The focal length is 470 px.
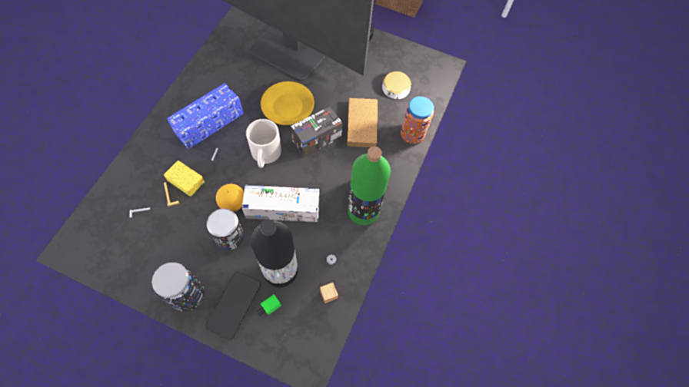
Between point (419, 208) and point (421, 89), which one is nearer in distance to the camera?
point (421, 89)

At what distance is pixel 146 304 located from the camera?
115.3 centimetres

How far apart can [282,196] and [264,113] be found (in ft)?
1.00

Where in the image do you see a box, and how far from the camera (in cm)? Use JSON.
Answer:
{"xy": [317, 131], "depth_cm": 129.4}

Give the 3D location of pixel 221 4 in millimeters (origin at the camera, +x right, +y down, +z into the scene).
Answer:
(-695, -1063, 2639)

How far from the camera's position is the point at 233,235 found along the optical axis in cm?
114.7

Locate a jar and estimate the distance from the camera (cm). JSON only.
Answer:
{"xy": [178, 286], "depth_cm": 102.2}

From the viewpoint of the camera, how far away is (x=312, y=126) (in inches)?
51.21

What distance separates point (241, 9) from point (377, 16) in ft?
4.40

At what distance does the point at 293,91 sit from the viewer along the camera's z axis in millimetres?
1437

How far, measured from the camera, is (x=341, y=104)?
56.49 inches

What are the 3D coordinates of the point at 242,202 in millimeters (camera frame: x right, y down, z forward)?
(-269, 23, 1237)

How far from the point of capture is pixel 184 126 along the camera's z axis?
1.29 metres

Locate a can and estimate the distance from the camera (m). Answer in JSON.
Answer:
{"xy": [396, 85], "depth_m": 1.430}

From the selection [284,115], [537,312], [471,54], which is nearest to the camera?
[284,115]

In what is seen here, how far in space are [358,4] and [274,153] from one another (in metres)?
0.45

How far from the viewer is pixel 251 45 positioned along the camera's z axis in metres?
1.51

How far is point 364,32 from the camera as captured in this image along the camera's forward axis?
1244mm

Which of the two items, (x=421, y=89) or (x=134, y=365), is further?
(x=134, y=365)

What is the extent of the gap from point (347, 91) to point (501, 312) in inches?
45.36

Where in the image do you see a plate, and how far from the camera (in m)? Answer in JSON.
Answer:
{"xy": [287, 103], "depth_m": 1.423}
